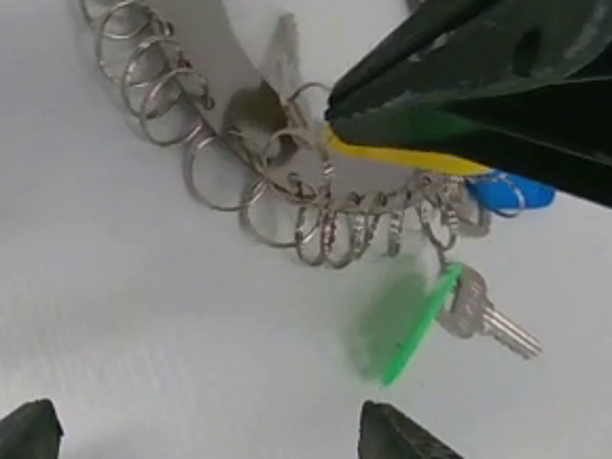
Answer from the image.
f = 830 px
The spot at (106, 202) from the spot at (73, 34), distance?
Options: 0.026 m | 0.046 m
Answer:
0.046 m
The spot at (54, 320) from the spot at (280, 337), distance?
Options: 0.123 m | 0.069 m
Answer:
0.069 m
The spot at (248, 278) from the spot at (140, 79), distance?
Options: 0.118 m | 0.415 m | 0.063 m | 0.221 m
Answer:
0.063 m
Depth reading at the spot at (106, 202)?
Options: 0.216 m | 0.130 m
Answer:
0.216 m
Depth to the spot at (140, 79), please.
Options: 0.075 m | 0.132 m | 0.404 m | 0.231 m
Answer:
0.231 m
